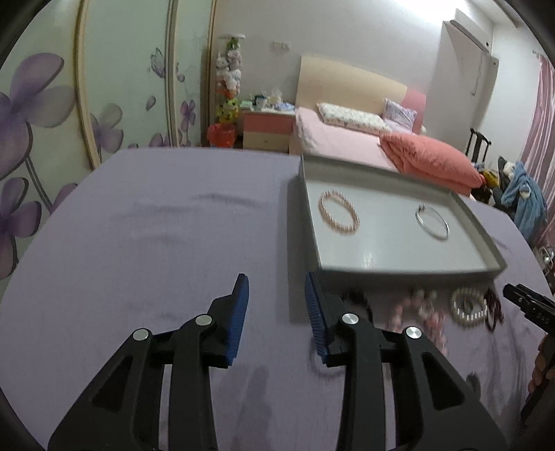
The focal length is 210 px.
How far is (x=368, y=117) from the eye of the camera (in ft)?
5.47

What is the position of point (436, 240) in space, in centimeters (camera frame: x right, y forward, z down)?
(23.0, 24.7, 2.1)

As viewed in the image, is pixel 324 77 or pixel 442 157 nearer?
pixel 442 157

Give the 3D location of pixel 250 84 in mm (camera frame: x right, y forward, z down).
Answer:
(-257, 1746, -1374)

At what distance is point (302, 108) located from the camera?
182.8 centimetres

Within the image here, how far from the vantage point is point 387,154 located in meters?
1.30

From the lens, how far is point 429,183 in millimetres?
320

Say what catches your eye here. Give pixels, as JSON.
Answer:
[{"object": "white pearl bracelet", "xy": [468, 307]}, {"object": "silver bangle", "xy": [433, 226]}, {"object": "pink pearl bracelet", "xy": [338, 217]}, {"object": "grey tray", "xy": [409, 269]}]

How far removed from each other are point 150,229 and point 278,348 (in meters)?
0.18

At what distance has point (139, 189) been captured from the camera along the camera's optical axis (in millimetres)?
253

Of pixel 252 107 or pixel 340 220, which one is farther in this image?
pixel 252 107

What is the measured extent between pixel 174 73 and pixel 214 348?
1494 mm

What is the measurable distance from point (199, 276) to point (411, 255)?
233mm

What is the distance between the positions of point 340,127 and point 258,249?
1697 millimetres

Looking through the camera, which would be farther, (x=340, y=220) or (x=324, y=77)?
(x=324, y=77)

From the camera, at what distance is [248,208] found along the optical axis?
0.25 meters

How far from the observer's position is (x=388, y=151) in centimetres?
129.5

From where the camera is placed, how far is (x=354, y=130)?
1.57m
